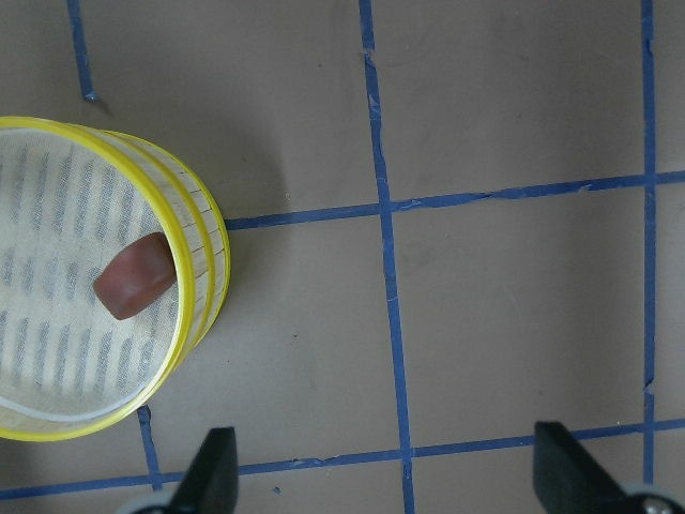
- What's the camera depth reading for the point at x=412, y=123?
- 43cm
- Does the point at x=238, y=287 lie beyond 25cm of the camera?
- yes
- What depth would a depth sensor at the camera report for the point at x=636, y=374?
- 47cm
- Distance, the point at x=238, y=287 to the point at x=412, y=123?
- 21cm
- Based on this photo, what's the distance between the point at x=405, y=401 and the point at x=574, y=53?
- 34cm
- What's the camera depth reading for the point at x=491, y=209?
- 44cm
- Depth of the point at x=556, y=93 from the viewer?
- 42cm
